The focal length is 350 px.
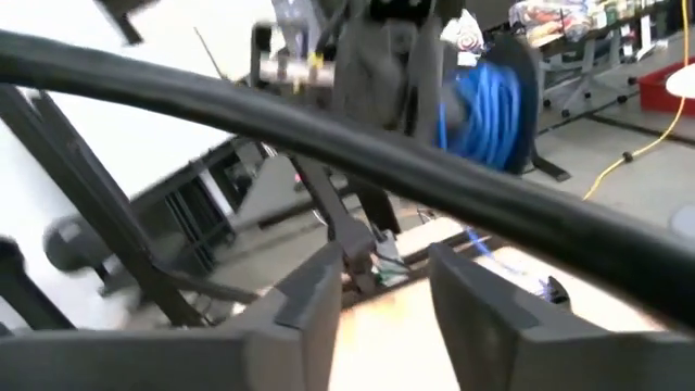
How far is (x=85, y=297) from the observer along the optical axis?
247.7 centimetres

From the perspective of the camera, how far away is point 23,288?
74.5 cm

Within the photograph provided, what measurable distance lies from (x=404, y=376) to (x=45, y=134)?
2.196 feet

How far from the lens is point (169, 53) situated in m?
2.659

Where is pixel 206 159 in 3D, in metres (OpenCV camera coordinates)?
(-1.217, -0.312, 2.898)

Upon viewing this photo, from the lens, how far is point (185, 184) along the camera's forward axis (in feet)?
9.257

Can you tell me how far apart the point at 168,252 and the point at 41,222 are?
119.7 cm

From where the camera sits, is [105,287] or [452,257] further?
[105,287]

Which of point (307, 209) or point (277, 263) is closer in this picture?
point (307, 209)

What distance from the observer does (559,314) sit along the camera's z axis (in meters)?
0.063

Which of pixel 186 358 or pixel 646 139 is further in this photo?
pixel 646 139

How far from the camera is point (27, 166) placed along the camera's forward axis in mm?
2368

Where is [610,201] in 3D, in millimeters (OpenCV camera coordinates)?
(1360, 25, 1848)

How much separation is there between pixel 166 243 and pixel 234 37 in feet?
6.304

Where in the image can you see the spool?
(491,97)

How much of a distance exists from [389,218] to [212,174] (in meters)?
2.589

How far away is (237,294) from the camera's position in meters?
0.687

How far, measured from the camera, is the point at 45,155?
1.790 ft
